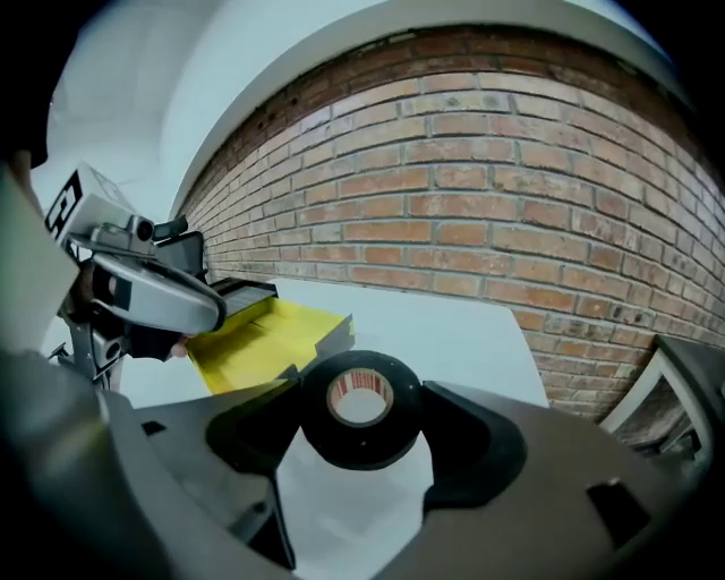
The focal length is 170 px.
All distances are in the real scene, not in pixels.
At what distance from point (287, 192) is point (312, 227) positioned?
0.527ft

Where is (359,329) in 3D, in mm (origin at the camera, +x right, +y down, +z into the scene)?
(-8, 61, 308)

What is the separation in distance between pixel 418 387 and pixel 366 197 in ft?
1.368

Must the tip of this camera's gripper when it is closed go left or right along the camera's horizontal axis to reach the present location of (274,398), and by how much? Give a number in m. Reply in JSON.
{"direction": "left", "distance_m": 0.041}

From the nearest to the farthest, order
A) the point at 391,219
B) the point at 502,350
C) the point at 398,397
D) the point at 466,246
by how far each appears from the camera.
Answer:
the point at 398,397
the point at 502,350
the point at 466,246
the point at 391,219

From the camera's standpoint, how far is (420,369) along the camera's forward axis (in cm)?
21.1

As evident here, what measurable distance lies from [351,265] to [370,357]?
15.47 inches

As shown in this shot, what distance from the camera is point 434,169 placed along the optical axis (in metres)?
0.296

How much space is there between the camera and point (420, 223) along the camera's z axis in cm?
35.6

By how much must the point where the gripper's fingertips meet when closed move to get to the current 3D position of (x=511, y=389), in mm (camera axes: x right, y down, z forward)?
(187, 61, 49)

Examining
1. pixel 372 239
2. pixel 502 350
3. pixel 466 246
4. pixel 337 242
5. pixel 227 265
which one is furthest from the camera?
pixel 227 265

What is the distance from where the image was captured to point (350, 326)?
24.7cm

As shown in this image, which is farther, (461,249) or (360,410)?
(461,249)

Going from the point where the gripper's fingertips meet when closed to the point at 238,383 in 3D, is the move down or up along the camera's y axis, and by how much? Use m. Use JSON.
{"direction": "down", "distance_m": 0.066}

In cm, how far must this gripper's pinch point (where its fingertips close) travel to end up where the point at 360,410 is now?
9.2

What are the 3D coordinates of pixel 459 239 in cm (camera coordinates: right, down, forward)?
(20.4, -12.1, 33.0)

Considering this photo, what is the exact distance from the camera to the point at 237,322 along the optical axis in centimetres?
30.5

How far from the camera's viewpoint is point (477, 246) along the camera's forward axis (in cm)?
31.7

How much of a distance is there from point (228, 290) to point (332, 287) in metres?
0.284

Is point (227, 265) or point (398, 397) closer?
point (398, 397)

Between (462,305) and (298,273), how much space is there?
535mm

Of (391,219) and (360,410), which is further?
(391,219)

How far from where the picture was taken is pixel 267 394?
0.079 metres

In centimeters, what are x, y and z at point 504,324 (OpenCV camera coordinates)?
(26.6, 5.4, 27.0)

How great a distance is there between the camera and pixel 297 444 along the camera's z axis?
129 millimetres

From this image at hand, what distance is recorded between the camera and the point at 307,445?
12.8cm
